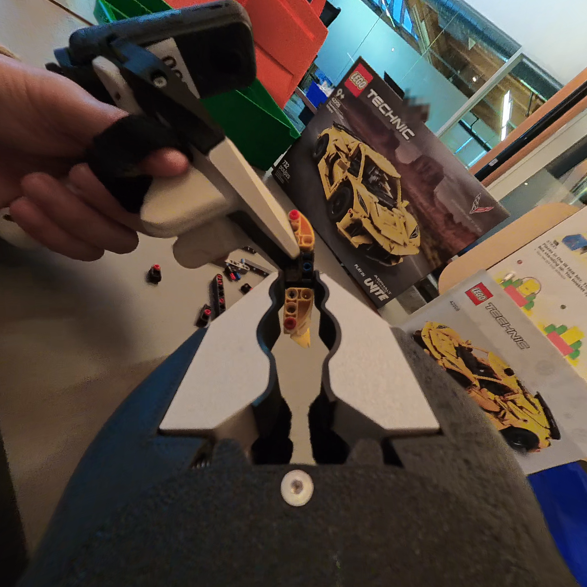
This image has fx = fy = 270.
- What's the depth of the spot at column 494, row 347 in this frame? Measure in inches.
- 14.5 in
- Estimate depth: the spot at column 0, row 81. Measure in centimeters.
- 12.7 cm
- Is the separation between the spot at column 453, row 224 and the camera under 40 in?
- yep
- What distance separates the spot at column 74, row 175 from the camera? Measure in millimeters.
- 145 mm
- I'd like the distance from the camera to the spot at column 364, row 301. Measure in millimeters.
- 526 mm
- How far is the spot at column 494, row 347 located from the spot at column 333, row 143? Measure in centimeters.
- 45.4 cm
